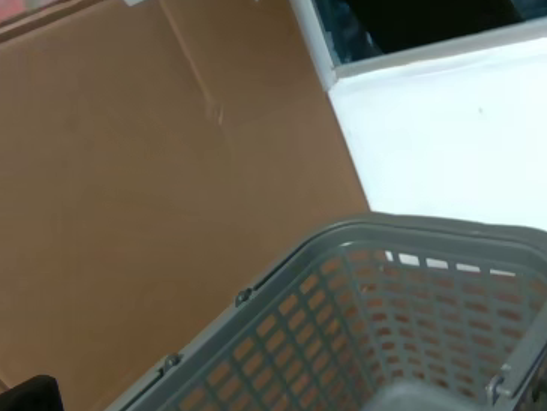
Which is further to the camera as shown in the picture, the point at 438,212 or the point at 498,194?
the point at 438,212

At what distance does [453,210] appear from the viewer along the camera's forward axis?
776mm

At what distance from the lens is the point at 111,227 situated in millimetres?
557

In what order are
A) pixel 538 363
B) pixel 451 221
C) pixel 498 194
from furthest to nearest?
1. pixel 498 194
2. pixel 451 221
3. pixel 538 363

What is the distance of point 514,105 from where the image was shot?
2.060 ft

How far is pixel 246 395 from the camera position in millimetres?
502

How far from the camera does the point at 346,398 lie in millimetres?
591

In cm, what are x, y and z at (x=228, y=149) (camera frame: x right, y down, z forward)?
(-6.0, -7.5, 66.7)

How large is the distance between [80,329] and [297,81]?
1.530ft

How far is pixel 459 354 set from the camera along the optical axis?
531 millimetres

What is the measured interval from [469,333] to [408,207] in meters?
0.355

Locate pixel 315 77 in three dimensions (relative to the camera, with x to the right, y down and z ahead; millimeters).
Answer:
(67, -203, 783)

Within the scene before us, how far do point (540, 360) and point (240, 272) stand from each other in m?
0.437

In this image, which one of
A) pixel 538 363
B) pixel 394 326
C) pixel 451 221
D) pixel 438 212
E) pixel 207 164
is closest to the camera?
pixel 538 363

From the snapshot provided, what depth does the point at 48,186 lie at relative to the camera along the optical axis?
0.511m

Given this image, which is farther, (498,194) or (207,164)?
(498,194)

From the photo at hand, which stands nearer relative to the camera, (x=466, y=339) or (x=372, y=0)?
(x=466, y=339)

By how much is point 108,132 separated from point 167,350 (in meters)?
0.272

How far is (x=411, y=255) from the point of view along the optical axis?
1.704 ft

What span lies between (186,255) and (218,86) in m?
0.227

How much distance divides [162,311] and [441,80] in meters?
0.485

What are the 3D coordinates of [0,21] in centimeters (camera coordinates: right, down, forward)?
(-26.4, -17.8, 48.7)

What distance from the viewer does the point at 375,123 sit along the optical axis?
78.2 cm
